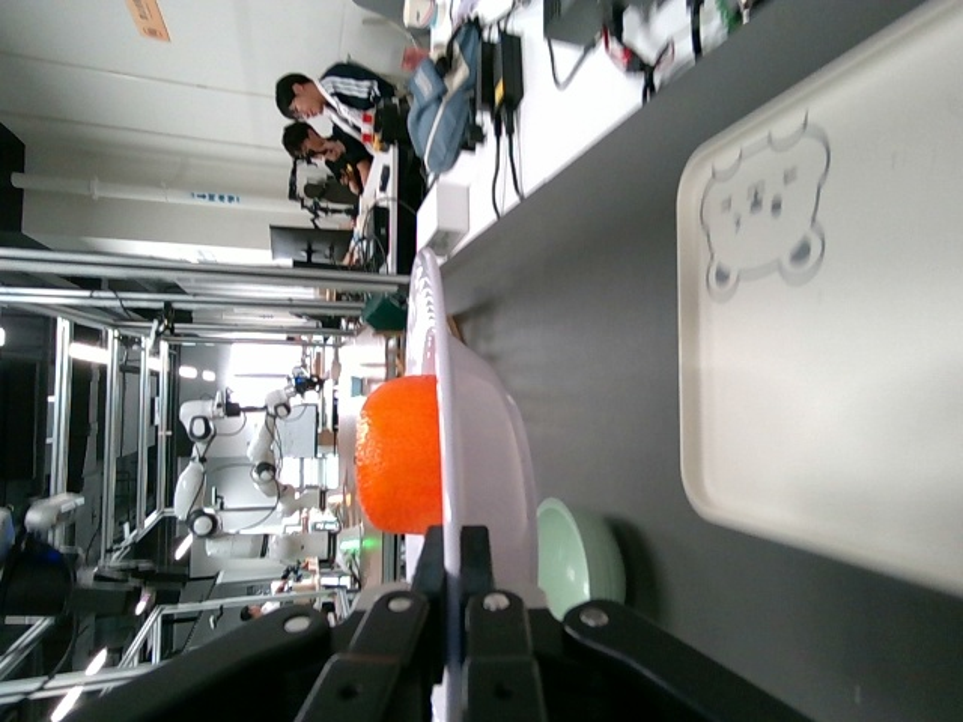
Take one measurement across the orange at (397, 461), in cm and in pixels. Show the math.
Actual size ≈ 5.7 cm
Edges: (394, 380), (400, 533)
Size in the image = √((400 − 394)² + (533 − 380)²) = 153 px
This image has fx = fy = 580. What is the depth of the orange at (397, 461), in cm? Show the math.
Distance from the camera = focal length × actual size ÷ size in the image = 580 × 5.7 ÷ 153 = 21.6 cm
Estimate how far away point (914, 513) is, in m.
0.281
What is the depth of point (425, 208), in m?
1.158
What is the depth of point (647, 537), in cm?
50.0
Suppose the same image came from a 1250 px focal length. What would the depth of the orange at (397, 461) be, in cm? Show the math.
Distance from the camera = focal length × actual size ÷ size in the image = 1250 × 5.7 ÷ 153 = 46.6 cm
